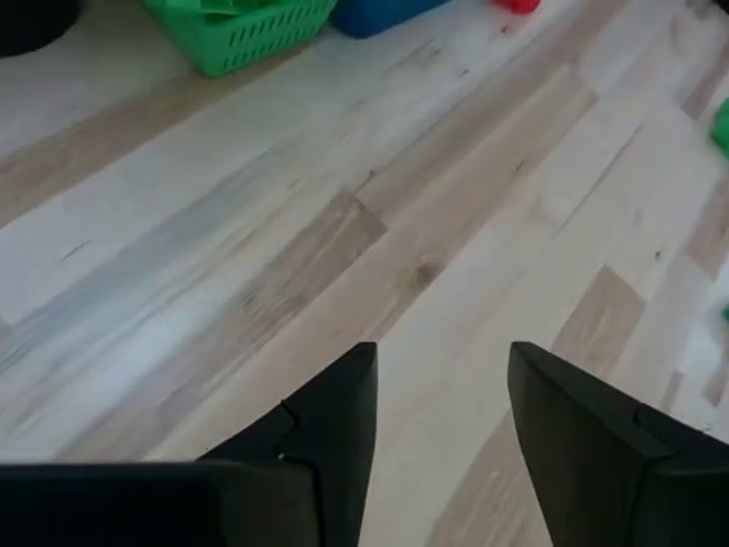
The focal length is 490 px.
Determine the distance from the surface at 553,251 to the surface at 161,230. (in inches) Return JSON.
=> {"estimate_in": 10.3}
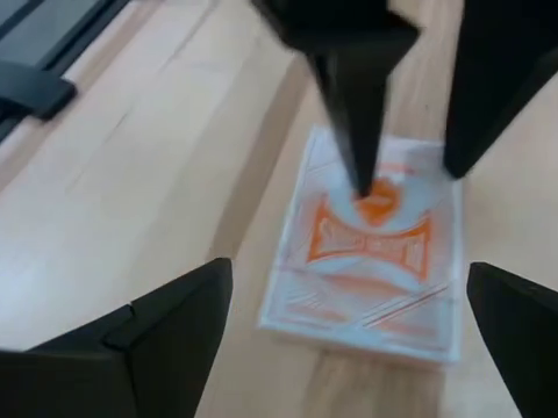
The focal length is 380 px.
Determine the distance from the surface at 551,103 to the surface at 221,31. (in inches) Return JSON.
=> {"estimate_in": 8.0}
